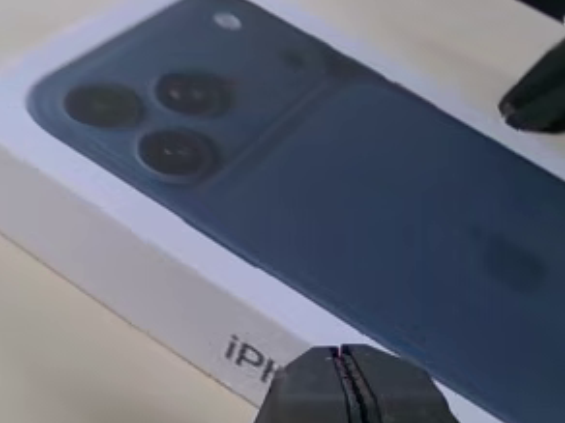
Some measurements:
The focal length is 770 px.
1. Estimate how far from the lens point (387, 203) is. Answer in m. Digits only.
0.166
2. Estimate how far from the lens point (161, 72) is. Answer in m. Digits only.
0.178
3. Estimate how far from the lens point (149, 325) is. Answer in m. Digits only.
0.146
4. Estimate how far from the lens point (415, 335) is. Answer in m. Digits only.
0.133
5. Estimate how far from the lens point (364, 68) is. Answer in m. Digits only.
0.208
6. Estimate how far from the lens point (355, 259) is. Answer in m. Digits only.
0.147
